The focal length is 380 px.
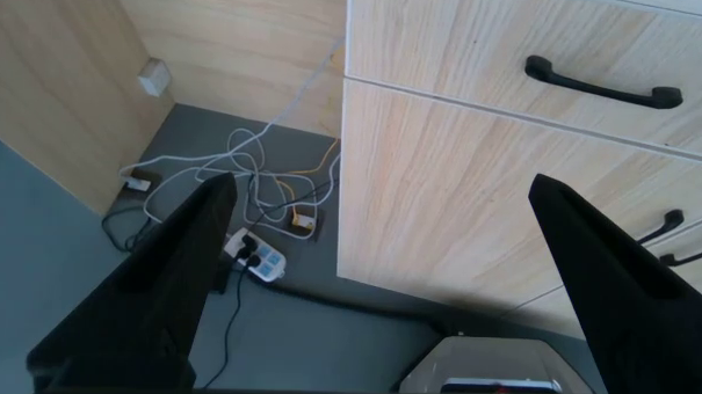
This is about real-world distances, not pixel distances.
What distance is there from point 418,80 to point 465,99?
0.050 meters

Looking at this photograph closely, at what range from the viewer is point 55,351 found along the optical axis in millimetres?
69

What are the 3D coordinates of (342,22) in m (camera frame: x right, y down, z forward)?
(-0.017, -0.372, 0.827)

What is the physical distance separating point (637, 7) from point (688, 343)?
28.1 centimetres

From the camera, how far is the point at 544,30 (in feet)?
0.955

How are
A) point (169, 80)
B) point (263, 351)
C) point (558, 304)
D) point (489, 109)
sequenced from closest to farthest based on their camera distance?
point (489, 109)
point (558, 304)
point (263, 351)
point (169, 80)

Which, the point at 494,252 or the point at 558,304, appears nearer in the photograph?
the point at 494,252

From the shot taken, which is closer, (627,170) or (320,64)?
(627,170)

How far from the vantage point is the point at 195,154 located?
3.636 feet

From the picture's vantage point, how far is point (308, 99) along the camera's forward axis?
3.416 ft

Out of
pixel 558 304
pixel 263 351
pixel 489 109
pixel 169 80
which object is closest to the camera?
pixel 489 109

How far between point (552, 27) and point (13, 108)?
91.6cm

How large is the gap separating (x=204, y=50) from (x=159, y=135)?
11.89 inches

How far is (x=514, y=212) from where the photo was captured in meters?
0.519

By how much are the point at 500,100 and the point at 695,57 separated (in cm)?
13.8

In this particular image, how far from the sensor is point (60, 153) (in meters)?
0.861

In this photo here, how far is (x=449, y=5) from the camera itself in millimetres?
293

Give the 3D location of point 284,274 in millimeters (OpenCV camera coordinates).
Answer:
(-167, 196, 986)

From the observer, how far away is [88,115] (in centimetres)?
90.4

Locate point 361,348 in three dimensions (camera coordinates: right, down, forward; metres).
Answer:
(0.025, 0.363, 0.926)

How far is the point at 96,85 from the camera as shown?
2.971 feet

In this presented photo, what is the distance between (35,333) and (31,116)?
0.492 meters

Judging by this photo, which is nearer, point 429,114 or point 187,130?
point 429,114
